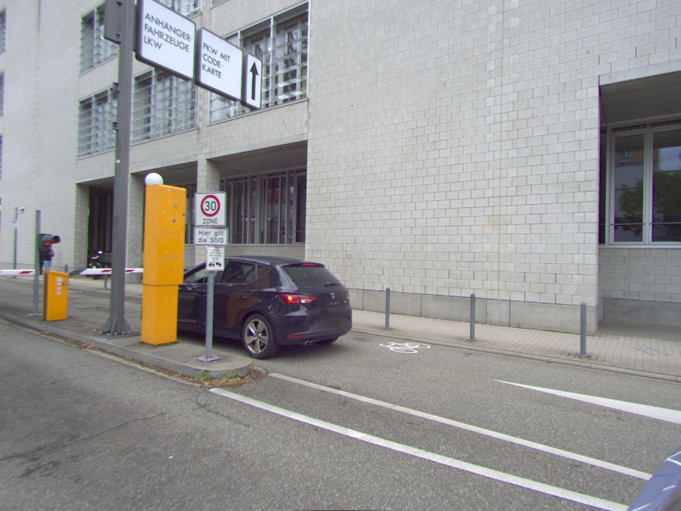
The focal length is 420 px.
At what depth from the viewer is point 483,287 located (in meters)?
9.55

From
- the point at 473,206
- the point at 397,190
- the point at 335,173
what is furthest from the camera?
the point at 335,173

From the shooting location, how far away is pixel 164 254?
240 inches

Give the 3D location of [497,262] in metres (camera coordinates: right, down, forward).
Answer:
(3.49, 0.15, 9.37)

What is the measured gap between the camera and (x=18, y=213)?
86.1ft

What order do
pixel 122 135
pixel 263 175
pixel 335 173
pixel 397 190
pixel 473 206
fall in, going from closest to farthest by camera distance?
pixel 122 135
pixel 473 206
pixel 397 190
pixel 335 173
pixel 263 175

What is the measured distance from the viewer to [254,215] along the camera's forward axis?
1827 centimetres

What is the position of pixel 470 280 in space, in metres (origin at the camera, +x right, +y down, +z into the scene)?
(2.98, 0.56, 9.73)

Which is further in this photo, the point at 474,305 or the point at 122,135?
the point at 474,305

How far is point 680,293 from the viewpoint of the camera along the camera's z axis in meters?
9.54

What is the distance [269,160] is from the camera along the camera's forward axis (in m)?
15.6

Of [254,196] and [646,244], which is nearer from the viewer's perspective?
[646,244]

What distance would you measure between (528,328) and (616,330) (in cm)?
182

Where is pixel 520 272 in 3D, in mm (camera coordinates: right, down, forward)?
(3873, 346, 9107)

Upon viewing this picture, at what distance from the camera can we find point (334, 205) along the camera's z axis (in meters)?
12.0

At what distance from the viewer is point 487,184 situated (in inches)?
374

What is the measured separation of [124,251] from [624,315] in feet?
35.7

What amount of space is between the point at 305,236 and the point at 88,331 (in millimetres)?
6590

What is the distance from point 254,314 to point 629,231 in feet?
33.7

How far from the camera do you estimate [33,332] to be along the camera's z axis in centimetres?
714

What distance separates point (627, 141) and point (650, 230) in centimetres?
402

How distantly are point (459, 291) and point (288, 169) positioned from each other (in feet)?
30.6

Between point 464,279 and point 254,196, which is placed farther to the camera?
point 254,196
